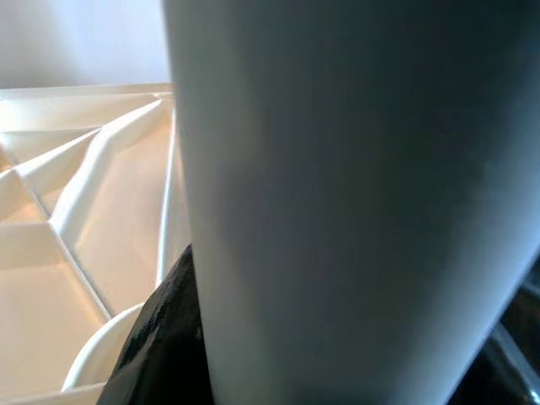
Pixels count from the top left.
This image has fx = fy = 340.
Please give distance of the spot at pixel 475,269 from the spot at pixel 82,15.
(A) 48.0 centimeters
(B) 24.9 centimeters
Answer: A
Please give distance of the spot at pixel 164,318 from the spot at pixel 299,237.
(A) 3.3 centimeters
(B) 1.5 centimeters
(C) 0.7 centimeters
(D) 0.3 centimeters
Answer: A
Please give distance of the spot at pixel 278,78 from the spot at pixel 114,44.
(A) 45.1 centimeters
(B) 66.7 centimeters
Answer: A
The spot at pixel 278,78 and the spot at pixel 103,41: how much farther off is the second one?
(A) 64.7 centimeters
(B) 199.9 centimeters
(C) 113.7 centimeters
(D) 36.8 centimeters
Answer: D
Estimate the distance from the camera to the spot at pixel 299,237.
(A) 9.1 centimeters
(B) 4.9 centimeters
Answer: B
